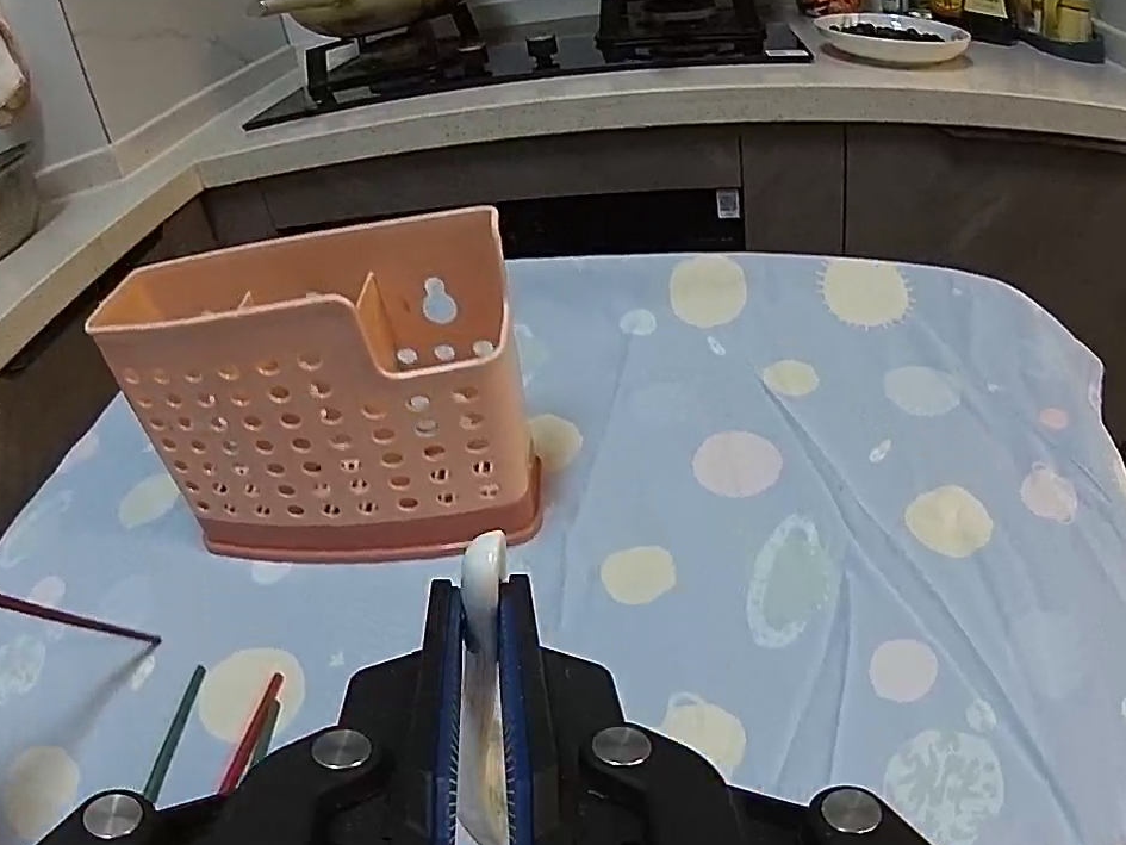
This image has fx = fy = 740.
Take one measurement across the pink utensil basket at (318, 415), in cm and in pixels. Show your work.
Real size ≈ 15.9 cm
Opposite edges: (288, 239), (340, 562)
Size in the image = √((340 - 288)² + (562 - 239)²) = 327 px
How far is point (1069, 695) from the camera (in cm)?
21.5
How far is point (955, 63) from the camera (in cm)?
68.4
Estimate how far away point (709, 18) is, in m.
0.875
